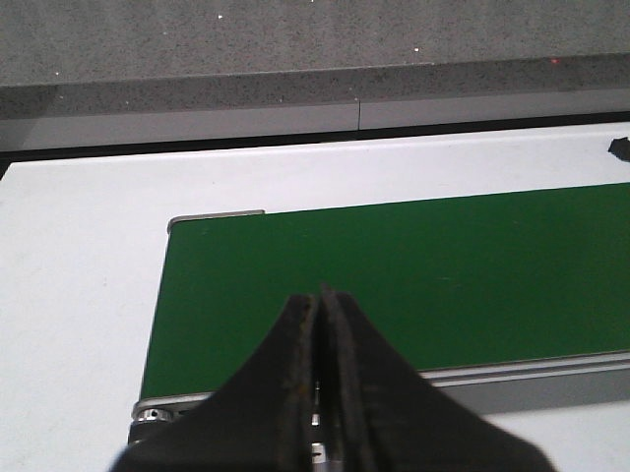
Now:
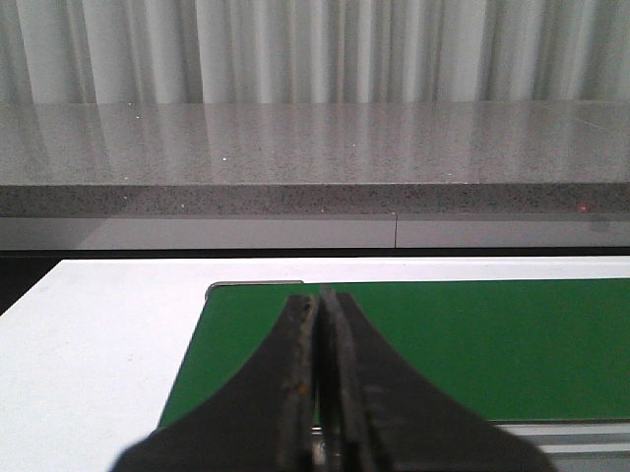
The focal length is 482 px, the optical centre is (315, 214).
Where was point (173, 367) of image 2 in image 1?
[148, 290]
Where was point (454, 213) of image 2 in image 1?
[419, 95]
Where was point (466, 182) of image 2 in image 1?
[433, 62]
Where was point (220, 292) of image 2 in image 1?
[182, 229]
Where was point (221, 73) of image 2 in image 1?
out of view
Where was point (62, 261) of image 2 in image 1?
[11, 165]
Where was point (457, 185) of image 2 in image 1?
[423, 66]
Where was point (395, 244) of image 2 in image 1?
[357, 127]
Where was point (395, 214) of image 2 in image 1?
[357, 100]
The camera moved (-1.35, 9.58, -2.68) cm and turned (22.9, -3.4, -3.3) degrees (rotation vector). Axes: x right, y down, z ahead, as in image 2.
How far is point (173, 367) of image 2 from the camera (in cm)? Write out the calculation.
Match in image 1: (148, 290)
Lens distortion: small
Without the rotation = (148, 290) rotated by (-22.9, 3.4, 3.3) degrees = (146, 498)
Shift in y = 498 - 367 = 131 px
Pixels from centre = 498 - 214 = 284 px
Depth = (focal length · move down - pixels from centre · move ahead) / shift = (482 · 9.58 - 284 · (-2.68)) / 131 = (4617.56 - (-761.12)) / 131 = 5378.68 / 131 = 41.1 cm
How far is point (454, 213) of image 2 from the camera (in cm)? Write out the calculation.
Match in image 1: (419, 95)
Lens distortion: small
Without the rotation = (419, 95) rotated by (-22.9, 3.4, 3.3) degrees = (449, 297)
Shift in y = 297 - 213 = 84 px
Pixels from centre = 297 - 214 = 83 px
Depth = (focal length · move down - pixels from centre · move ahead) / shift = (482 · 9.58 - 83 · (-2.68)) / 84 = (4617.56 - (-222.44)) / 84 = 4840 / 84 = 57.6 cm
